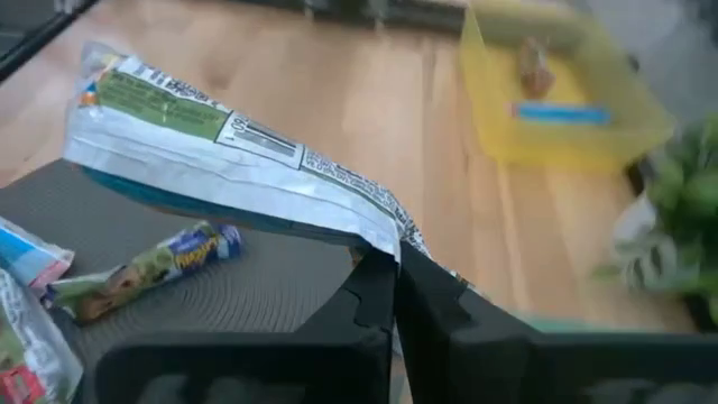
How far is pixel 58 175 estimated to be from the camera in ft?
1.08

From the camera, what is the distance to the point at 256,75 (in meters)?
0.45

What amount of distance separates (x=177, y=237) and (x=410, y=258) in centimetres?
24.2

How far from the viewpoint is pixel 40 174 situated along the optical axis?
326 mm

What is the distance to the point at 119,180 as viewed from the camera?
82 mm

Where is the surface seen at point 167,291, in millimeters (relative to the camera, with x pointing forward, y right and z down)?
(278, -146, 69)

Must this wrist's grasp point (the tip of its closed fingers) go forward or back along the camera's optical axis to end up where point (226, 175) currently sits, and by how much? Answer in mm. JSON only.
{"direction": "back", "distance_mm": 22}

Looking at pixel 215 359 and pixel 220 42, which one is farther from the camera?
pixel 220 42

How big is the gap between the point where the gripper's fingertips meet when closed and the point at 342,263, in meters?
0.20

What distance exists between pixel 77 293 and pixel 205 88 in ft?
0.87

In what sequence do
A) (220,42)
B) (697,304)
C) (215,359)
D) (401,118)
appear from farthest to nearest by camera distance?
(220,42), (401,118), (697,304), (215,359)

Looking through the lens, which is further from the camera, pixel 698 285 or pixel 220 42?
pixel 220 42

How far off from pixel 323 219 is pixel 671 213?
0.981 ft

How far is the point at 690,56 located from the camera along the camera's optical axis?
7.898ft

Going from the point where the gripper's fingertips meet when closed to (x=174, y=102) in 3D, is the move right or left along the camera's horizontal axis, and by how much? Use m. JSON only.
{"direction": "left", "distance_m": 0.056}

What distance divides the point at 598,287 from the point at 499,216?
0.343ft

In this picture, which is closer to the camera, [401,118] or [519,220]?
[519,220]

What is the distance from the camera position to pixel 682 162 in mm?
263

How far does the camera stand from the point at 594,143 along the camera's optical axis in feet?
1.22

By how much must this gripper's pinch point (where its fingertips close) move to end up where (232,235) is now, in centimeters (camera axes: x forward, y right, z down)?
(18.3, -11.1, 0.9)

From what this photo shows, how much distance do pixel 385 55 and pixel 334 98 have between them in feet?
0.40

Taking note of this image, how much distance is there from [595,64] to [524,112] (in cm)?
16.7

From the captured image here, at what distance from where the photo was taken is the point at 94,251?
0.29m

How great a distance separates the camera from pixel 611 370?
0.04 m

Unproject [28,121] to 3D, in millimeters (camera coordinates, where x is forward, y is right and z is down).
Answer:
(366, -334, -81)

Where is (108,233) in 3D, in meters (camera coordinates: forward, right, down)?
(0.300, -0.208, 0.027)

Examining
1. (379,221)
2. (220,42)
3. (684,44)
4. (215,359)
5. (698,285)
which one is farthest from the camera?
(684,44)
